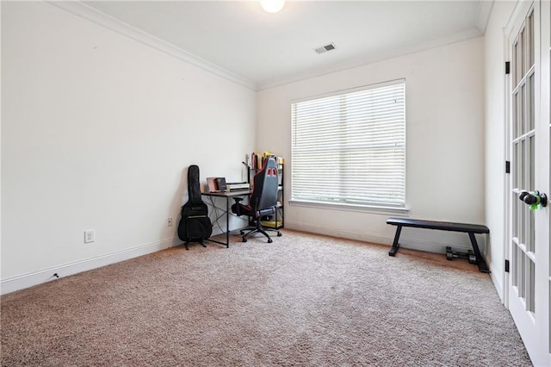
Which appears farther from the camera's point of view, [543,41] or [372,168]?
[372,168]

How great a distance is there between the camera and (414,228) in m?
3.20

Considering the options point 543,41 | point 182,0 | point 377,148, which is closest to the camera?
point 543,41

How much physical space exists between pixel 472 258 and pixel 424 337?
1.76 meters

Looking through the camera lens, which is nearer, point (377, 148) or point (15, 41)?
point (15, 41)

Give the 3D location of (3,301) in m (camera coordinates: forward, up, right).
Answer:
(1.86, -0.88, -2.05)

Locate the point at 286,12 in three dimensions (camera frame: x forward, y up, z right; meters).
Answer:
(2.48, 1.72, 0.11)

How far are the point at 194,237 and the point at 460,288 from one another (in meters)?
2.90

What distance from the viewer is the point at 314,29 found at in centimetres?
280

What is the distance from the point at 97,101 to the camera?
2.52m

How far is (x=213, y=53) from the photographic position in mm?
3375

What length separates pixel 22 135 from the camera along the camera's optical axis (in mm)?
2059

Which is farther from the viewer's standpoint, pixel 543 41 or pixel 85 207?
pixel 85 207

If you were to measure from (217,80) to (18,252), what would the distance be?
308 cm

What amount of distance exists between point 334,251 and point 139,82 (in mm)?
3076

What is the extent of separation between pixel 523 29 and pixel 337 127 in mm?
2377

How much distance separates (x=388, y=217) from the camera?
3.34 meters

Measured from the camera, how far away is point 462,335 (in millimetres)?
1460

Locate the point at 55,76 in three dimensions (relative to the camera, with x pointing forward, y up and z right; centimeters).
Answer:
(223, 97, -199)

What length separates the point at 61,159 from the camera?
2279 millimetres

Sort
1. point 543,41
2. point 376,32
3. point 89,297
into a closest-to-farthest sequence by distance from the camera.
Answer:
1. point 543,41
2. point 89,297
3. point 376,32

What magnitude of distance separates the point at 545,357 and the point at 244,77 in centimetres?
441

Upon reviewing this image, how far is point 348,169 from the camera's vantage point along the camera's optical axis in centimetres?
373
